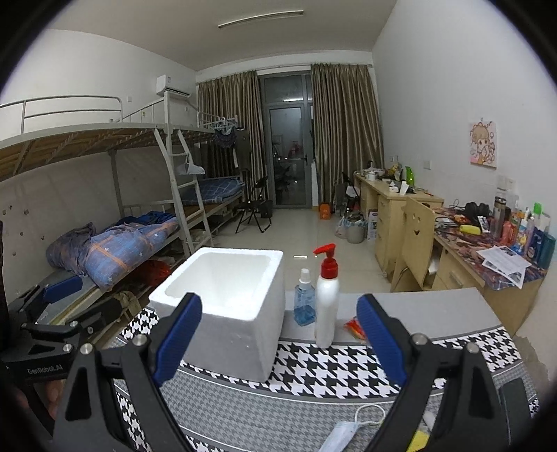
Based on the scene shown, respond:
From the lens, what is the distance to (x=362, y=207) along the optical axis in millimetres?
2727

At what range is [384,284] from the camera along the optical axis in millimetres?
1697

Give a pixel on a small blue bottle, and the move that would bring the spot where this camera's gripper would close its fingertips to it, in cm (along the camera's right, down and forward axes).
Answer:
(304, 303), offset (4.9, 9.2, 27.1)

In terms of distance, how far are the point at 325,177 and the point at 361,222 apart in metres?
1.470

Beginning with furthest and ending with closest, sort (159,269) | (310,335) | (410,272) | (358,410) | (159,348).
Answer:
(159,269) → (410,272) → (310,335) → (358,410) → (159,348)

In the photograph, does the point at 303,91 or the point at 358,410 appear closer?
the point at 358,410

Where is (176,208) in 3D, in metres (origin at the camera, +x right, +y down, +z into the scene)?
(-0.943, -0.260, 1.797)

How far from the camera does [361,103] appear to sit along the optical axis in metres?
2.965

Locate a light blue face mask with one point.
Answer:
[343, 434]

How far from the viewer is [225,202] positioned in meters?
3.102

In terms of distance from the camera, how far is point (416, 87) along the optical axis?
4.958 feet

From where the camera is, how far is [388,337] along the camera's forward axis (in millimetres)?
74

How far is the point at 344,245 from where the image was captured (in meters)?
2.481

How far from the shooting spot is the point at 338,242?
2560mm

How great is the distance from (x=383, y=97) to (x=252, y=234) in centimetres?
306.3

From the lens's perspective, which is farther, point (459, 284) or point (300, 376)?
point (459, 284)

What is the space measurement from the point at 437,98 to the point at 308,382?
2230 millimetres

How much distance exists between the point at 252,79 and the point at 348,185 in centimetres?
258.7

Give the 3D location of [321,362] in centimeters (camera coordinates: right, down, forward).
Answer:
(7.5, 22.2, 32.7)

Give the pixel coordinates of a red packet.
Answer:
[355, 328]
